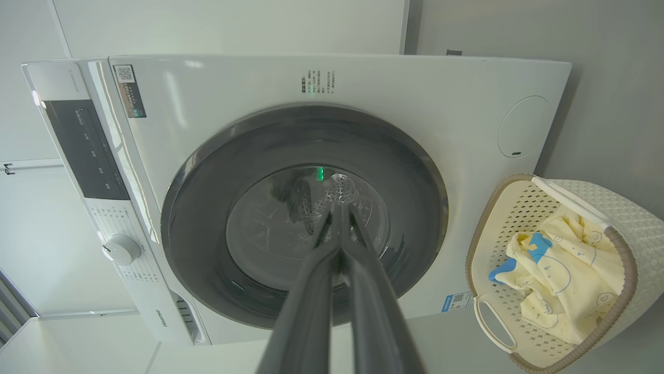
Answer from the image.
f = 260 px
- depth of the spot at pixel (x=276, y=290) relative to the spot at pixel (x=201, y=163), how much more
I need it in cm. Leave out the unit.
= 16.6
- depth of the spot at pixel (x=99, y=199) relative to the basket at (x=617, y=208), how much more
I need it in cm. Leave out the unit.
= 5.1
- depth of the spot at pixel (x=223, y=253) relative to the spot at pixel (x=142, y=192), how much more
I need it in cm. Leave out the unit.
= 5.8
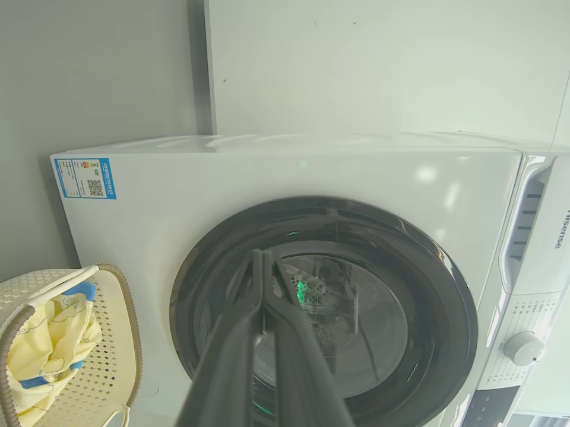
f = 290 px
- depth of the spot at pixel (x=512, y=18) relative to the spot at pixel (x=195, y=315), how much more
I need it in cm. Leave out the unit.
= 20.0
